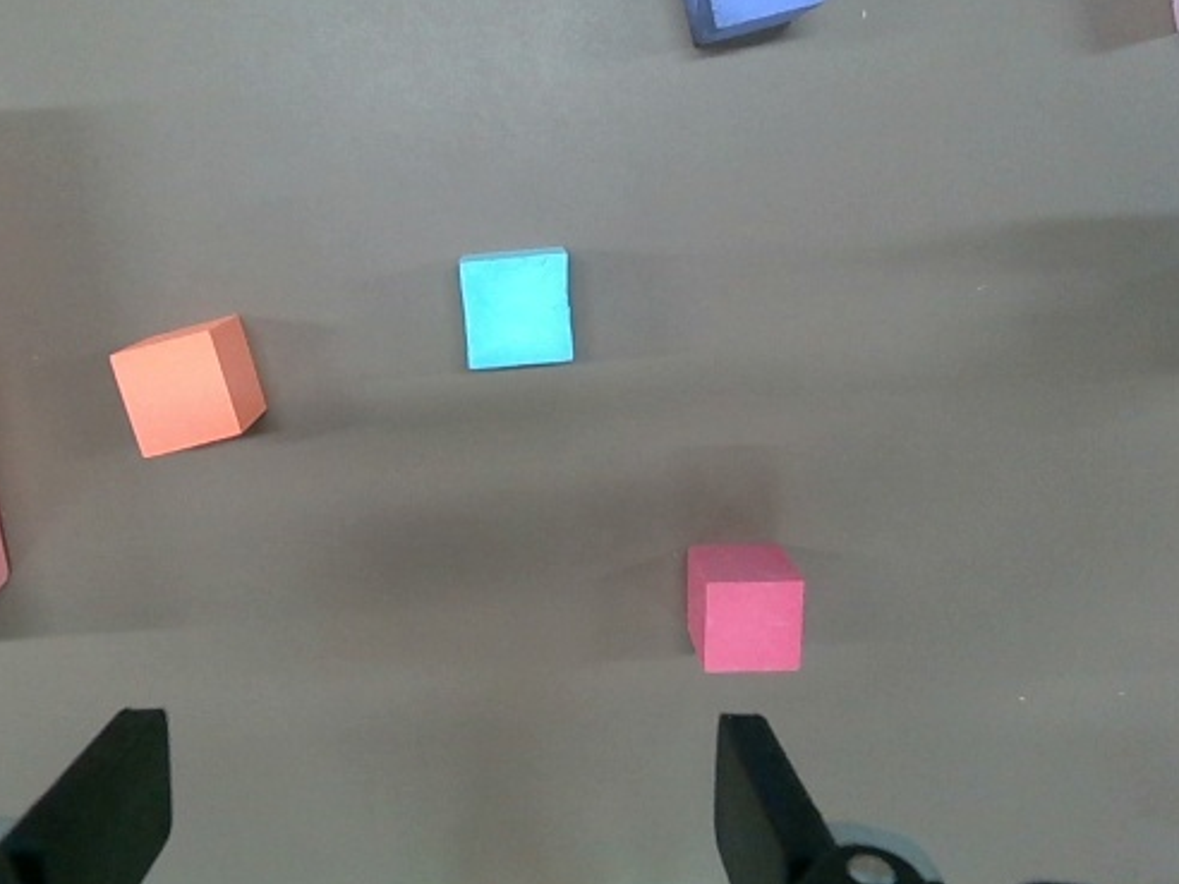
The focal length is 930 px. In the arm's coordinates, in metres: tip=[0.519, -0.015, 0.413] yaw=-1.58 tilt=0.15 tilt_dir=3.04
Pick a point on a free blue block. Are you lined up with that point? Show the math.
Free blue block: pixel (521, 307)
Where the gripper would land: (496, 341)
Offset right in the image ≈ 0.014 m
Offset up in the image ≈ 0.018 m
Image right, in the arm's axes = (cos(yaw), sin(yaw)) = (cos(-1.58), sin(-1.58)) = (-0.009, -1.000)
Image up, in the arm's axes = (-sin(yaw), cos(yaw)) = (1.000, -0.009)
Move = offset right × image right + offset up × image up = 0.014 × (-0.009, -1.000) + 0.018 × (1.000, -0.009) = (0.018, -0.014) m
New position = tip + move = (0.519, -0.015) + (0.018, -0.014) = (0.537, -0.029) m
Length of the move = √(0.018² + (-0.014)²) = 0.023 m
Lined up (within 0.02 m)? 0.023 ≥ 0.02, so no
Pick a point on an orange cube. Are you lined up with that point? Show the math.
Orange cube: pixel (190, 386)
Where the gripper would land: (496, 341)
Offset right in the image ≈ -0.171 m
Offset up in the image ≈ -0.023 m
Image right, in the arm's axes = (cos(yaw), sin(yaw)) = (cos(-1.58), sin(-1.58)) = (-0.009, -1.000)
Image up, in the arm's axes = (-sin(yaw), cos(yaw)) = (1.000, -0.009)
Move = offset right × image right + offset up × image up = -0.171 × (-0.009, -1.000) + (-0.023) × (1.000, -0.009) = (-0.021, 0.171) m
New position = tip + move = (0.519, -0.015) + (-0.021, 0.171) = (0.498, 0.156) m
Length of the move = √((-0.021)² + 0.171²) = 0.172 m
Lined up (within 0.02 m)? 0.172 ≥ 0.02, so no
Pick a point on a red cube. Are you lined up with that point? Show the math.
Red cube: pixel (744, 607)
Where the gripper would land: (496, 341)
Offset right in the image ≈ 0.144 m
Offset up in the image ≈ -0.162 m
Image right, in the arm's axes = (cos(yaw), sin(yaw)) = (cos(-1.58), sin(-1.58)) = (-0.009, -1.000)
Image up, in the arm's axes = (-sin(yaw), cos(yaw)) = (1.000, -0.009)
Move = offset right × image right + offset up × image up = 0.144 × (-0.009, -1.000) + (-0.162) × (1.000, -0.009) = (-0.163, -0.143) m
New position = tip + move = (0.519, -0.015) + (-0.163, -0.143) = (0.356, -0.158) m
Length of the move = √((-0.163)² + (-0.143)²) = 0.217 m
Lined up (within 0.02 m)? 0.217 ≥ 0.02, so no
